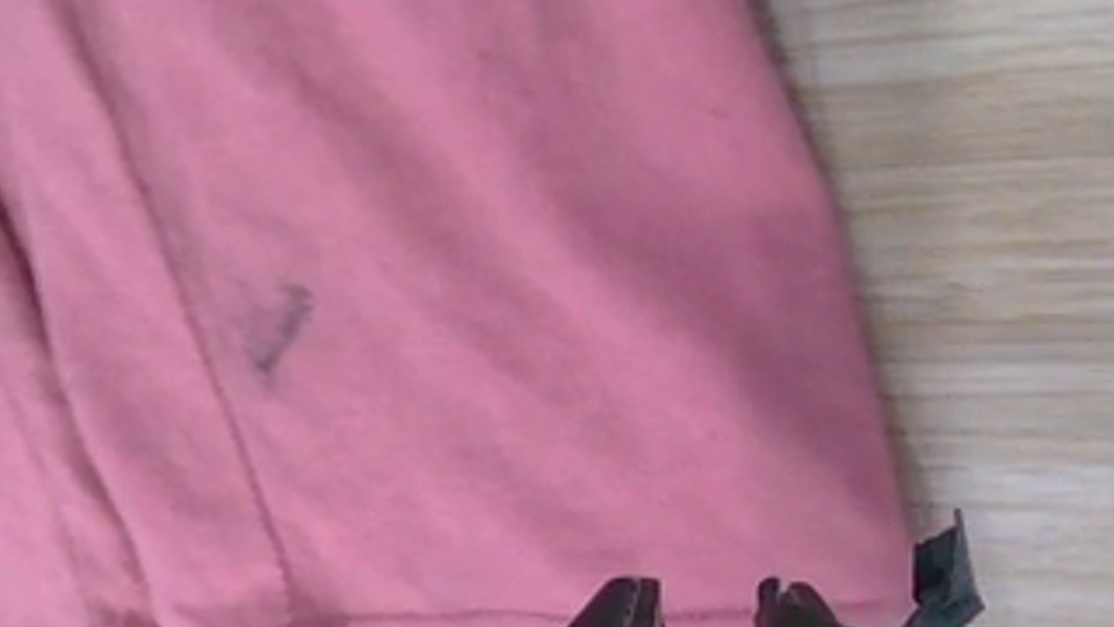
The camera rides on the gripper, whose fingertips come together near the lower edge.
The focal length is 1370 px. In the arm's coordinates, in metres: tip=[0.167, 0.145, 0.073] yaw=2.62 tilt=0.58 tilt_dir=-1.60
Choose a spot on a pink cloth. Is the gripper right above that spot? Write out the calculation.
Pink cloth: pixel (224, 238)
Going straight down, the gripper lands at: (830, 435)
Offset right in the image: about -0.100 m
Offset up in the image: about 0.023 m
Image right, in the arm's axes = (cos(yaw), sin(yaw)) = (cos(2.62), sin(2.62)) = (-0.867, 0.498)
Image up, in the arm's axes = (-sin(yaw), cos(yaw)) = (-0.498, -0.867)
Move = offset right * image right + offset up * image up = -0.100 * (-0.867, 0.498) + 0.023 * (-0.498, -0.867) = (0.075, -0.070) m
New position = tip + move = (0.167, 0.145) + (0.075, -0.070) = (0.242, 0.075) m
Length of the move = sqrt(0.075^2 + (-0.070)^2) = 0.103 m
Lined up (within 0.02 m)? 0.103 >= 0.02, so no
